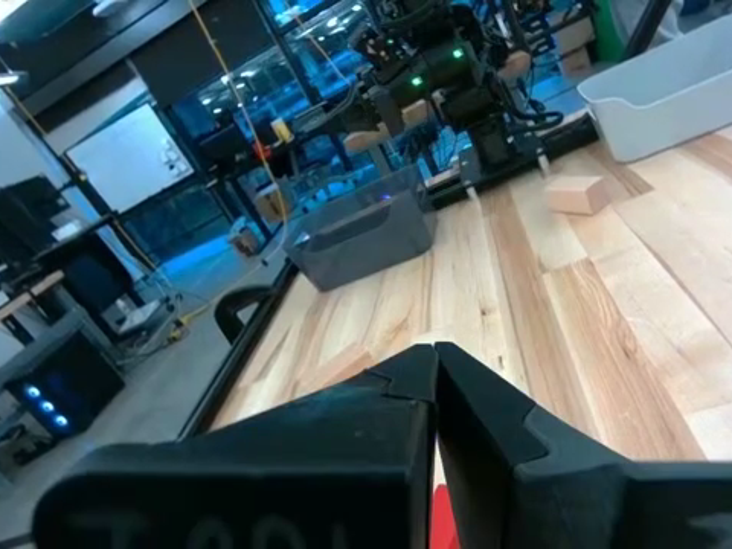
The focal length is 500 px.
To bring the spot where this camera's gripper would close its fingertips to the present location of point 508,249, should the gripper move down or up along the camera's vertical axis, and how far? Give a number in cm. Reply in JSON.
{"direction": "up", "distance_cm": 4.7}

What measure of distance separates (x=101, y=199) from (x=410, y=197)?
4741mm

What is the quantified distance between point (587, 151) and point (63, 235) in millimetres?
4227

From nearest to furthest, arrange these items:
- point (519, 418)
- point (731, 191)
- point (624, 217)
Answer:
point (519, 418)
point (731, 191)
point (624, 217)

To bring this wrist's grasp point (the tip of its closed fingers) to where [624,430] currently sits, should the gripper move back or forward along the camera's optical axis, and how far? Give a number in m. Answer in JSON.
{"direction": "forward", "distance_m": 0.164}

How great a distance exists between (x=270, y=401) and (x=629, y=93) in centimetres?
59.0

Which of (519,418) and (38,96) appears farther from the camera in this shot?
(38,96)

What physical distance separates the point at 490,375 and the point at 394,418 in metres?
0.029

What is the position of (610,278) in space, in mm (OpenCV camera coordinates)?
(201, 3, 397)

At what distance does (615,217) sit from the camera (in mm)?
476

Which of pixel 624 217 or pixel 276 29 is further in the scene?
pixel 276 29

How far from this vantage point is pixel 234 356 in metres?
0.614

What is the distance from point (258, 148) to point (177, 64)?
0.961 metres

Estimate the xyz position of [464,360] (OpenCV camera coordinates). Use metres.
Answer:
(0.019, 0.016, 0.093)

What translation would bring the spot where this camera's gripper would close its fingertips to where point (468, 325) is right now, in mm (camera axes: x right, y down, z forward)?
(79, 26, 334)

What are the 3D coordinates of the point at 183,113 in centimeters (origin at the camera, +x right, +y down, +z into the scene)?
(-160.3, -141.9, 441.9)

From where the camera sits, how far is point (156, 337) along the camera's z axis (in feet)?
12.867

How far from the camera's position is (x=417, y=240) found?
0.631 m

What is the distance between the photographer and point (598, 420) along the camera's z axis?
287 millimetres

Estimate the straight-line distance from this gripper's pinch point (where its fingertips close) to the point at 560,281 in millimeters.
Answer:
358

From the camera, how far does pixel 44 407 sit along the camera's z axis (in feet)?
10.268

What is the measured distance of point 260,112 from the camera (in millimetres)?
4403

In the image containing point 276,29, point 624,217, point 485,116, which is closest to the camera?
point 624,217

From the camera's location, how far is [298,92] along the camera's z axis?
14.252ft

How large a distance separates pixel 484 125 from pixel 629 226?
30.4cm

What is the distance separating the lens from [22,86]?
434.8 cm

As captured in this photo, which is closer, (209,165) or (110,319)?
(110,319)
